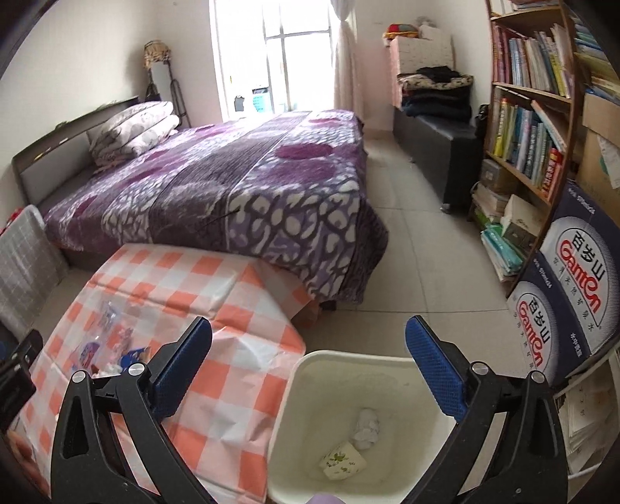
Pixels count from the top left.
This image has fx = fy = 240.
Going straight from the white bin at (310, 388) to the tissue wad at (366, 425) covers 18 cm.
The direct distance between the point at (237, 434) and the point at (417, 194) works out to 132 cm.
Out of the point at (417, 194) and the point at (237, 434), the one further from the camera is the point at (417, 194).
